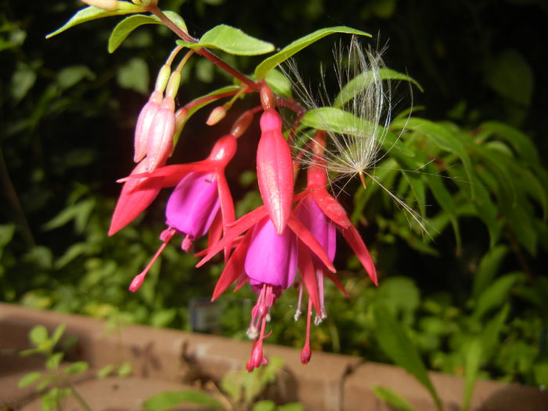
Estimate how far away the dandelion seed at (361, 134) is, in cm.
14.2
